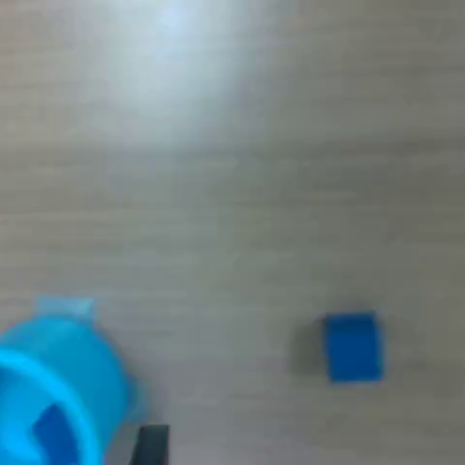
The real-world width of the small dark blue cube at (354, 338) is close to 3 cm.
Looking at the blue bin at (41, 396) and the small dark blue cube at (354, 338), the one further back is the blue bin.
